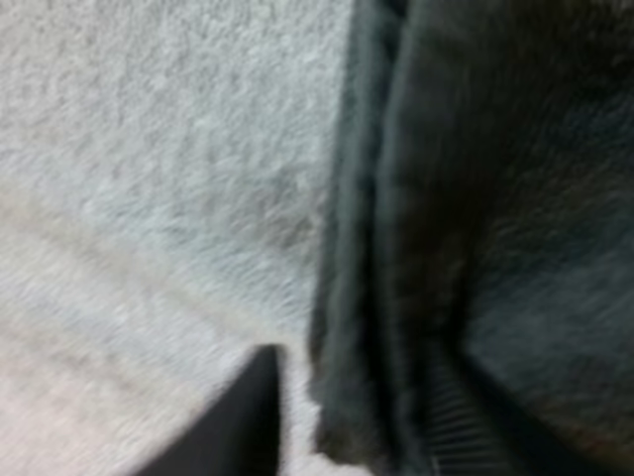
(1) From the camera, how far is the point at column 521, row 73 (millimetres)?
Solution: 118 millimetres
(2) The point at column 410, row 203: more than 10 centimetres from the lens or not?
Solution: yes
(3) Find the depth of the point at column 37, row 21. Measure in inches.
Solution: 6.6 inches
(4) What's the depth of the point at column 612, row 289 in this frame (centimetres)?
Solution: 13.1 centimetres
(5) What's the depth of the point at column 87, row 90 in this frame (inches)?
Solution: 6.7 inches
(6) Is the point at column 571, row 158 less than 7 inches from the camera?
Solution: yes
